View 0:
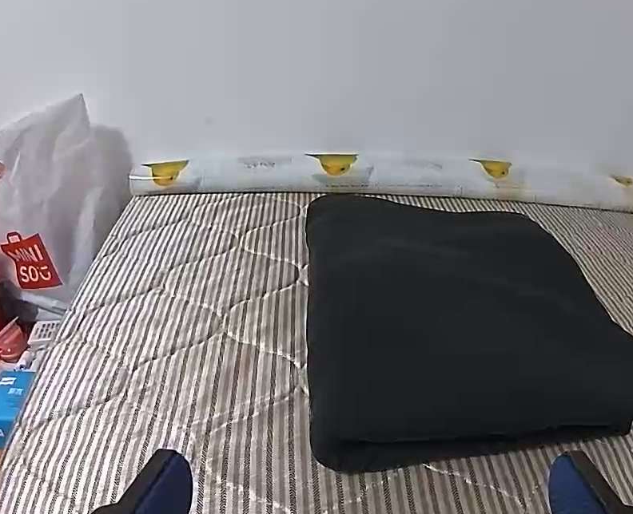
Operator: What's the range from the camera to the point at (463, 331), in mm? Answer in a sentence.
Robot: The distance between the camera and the point at (463, 331) comes out to 339 mm.
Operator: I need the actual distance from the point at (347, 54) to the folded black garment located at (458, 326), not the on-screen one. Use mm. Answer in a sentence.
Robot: The distance from the point at (347, 54) to the folded black garment located at (458, 326) is 464 mm.
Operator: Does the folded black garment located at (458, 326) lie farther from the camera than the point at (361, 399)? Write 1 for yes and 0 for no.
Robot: 1
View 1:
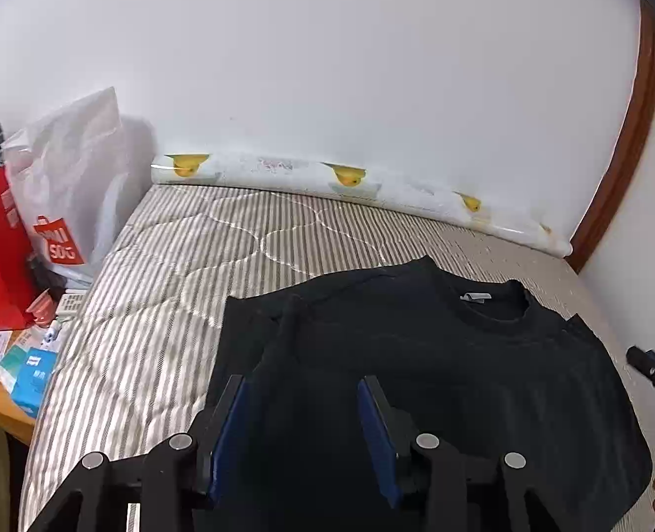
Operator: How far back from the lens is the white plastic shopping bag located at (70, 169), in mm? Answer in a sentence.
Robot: Along the camera's viewing axis, the white plastic shopping bag located at (70, 169) is 291 mm out.
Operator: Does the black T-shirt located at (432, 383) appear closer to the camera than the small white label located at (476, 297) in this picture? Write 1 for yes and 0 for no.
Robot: 1
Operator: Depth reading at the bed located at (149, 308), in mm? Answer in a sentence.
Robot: Judging by eye, the bed located at (149, 308) is 241 mm from the camera.
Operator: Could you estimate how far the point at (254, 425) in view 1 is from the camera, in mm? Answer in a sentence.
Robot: The camera sees the point at (254, 425) in view 1 at a depth of 172 mm.
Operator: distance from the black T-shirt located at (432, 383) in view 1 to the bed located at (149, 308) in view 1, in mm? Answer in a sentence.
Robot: Taking depth into account, the black T-shirt located at (432, 383) in view 1 and the bed located at (149, 308) in view 1 are 259 mm apart.
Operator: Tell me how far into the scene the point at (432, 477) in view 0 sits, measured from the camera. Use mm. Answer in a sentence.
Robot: Measured from the camera, the point at (432, 477) in view 0 is 301 mm away.
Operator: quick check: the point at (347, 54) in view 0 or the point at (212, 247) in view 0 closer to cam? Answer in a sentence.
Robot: From the camera's viewpoint, the closer of the point at (347, 54) in view 0 and the point at (212, 247) in view 0 is the point at (212, 247) in view 0.
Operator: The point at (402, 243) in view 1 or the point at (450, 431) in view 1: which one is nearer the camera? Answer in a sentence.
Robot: When the point at (402, 243) in view 1 and the point at (450, 431) in view 1 are compared by distance to the camera, the closer is the point at (450, 431) in view 1.
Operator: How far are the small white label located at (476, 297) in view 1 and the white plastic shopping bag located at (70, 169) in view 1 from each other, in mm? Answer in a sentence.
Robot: The white plastic shopping bag located at (70, 169) in view 1 lies at a distance from the small white label located at (476, 297) in view 1 of about 555 mm.
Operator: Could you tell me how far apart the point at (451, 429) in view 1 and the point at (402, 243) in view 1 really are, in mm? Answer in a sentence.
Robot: Taking depth into account, the point at (451, 429) in view 1 and the point at (402, 243) in view 1 are 267 mm apart.
